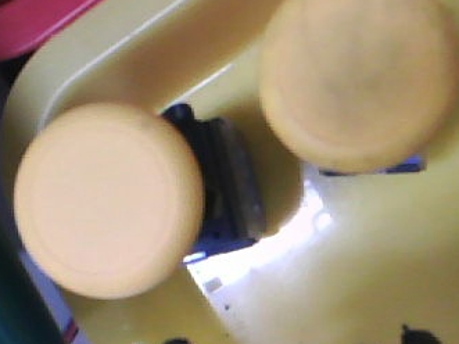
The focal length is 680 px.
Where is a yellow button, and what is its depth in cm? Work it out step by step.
Position in the image: (110, 190)
Endpoints: (108, 104), (108, 297)
Size in pixels = 297 - 104 = 193 px
Real size ~ 3.8 cm
Distance from the camera = focal length * real size / size in pixels = 680 * 3.8 / 193 = 13.4 cm
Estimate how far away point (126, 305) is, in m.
0.186
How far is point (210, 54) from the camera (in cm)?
20.5
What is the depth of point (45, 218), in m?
0.136
